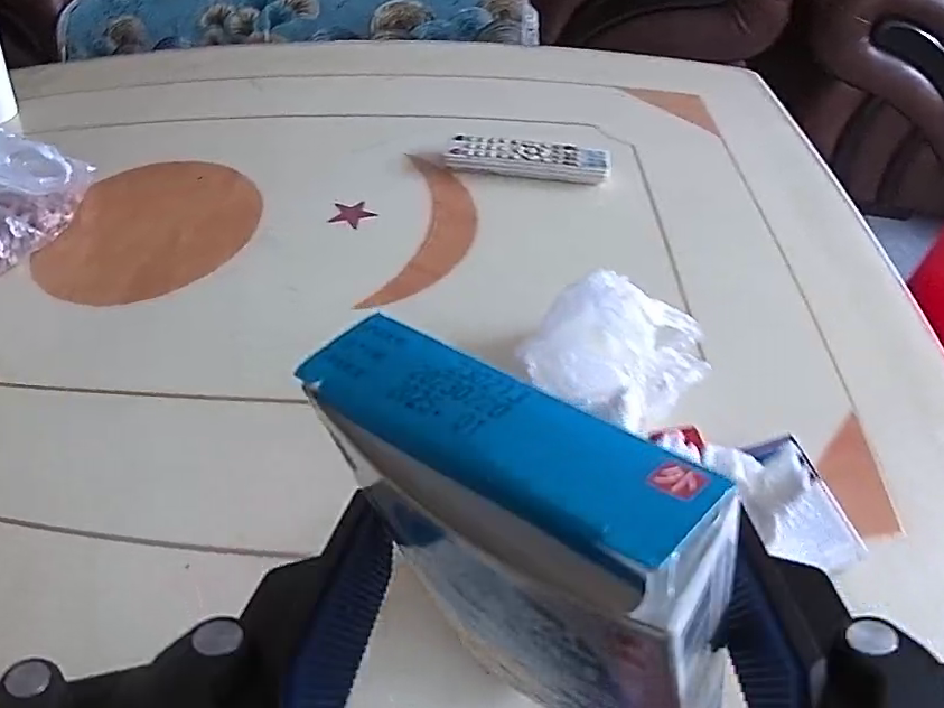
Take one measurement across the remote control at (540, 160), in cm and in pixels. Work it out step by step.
Real span ≈ 14.3 cm
Edges: (443, 150), (609, 167)
Apparent span = √((609 - 443)² + (167 - 150)²) = 167 px
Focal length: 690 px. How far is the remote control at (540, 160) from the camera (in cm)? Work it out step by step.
Distance from the camera = focal length · real span / apparent span = 690 · 14.3 / 167 = 59.1 cm
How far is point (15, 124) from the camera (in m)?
0.600
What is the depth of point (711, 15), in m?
1.141
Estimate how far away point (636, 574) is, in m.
0.065
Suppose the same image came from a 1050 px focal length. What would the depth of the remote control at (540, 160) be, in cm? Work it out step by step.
Distance from the camera = focal length · real span / apparent span = 1050 · 14.3 / 167 = 89.9 cm
